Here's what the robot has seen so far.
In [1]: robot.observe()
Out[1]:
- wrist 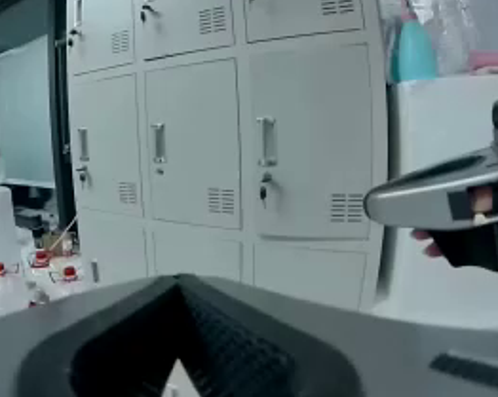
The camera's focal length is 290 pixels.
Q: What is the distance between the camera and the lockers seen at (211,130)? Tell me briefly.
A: Depth: 67.9 cm.
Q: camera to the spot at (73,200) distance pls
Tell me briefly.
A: I'd say 189.8 cm.
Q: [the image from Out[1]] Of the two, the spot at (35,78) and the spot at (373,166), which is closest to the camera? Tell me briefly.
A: It looks like the spot at (373,166) is nearer.
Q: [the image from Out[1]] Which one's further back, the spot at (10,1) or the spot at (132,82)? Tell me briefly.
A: The farther one is the spot at (10,1).
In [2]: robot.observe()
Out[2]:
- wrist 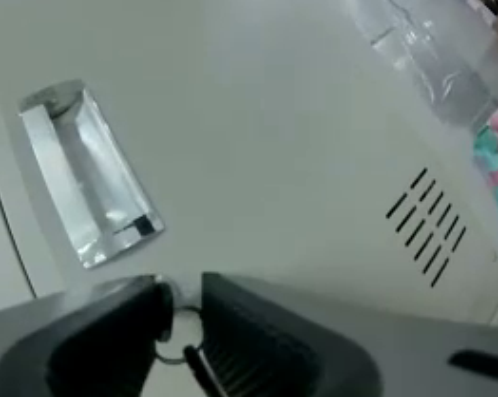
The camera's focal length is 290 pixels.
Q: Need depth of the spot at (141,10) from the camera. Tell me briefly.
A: It's roughly 18.0 cm from the lens.
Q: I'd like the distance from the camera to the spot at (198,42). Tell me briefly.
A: The camera is 18.3 cm from the spot at (198,42).
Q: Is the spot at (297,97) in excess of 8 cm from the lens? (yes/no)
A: Yes.
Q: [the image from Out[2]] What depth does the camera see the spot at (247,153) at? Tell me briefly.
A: It's about 17.3 cm away.
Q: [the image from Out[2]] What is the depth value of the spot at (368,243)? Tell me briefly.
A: 18.3 cm.
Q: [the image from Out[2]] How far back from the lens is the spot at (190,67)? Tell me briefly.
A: Roughly 17.7 cm from the viewpoint.
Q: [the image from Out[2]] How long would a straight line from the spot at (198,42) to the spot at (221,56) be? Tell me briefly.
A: I'd say 2.0 cm.
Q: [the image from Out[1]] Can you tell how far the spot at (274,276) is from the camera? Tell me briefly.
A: Roughly 73.1 cm.
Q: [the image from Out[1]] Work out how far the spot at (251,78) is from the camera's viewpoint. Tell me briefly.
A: It's about 62.3 cm away.
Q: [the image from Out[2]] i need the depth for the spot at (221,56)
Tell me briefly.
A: It's roughly 18.5 cm from the lens.
